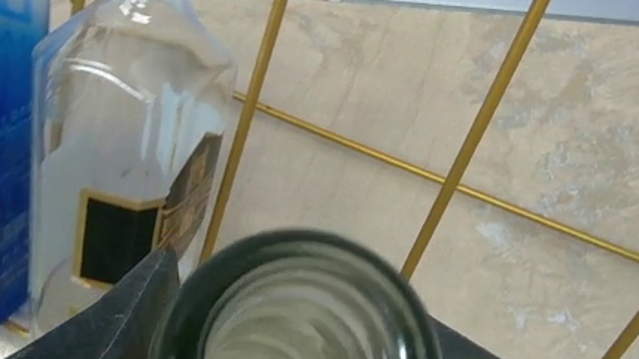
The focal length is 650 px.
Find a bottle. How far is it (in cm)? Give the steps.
Position in the image: (133, 66)
Opposite edges: (36, 74), (232, 79)
Apparent span = √((232 − 36)² + (79 − 74)²) = 196 px
Physical span ≈ 7.6 cm
Depth = focal length × physical span ÷ apparent span = 650 × 7.6 ÷ 196 = 25.2 cm
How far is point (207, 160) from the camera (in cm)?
26.3
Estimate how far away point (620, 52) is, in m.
0.417
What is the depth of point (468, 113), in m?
0.411
